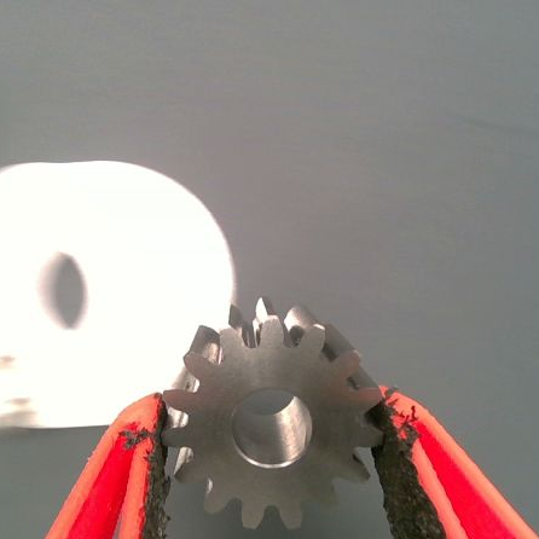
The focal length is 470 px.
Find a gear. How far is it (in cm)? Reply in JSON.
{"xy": [273, 426], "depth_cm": 9.6}
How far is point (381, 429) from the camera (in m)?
0.085
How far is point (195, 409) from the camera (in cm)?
8.4
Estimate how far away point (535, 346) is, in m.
0.238
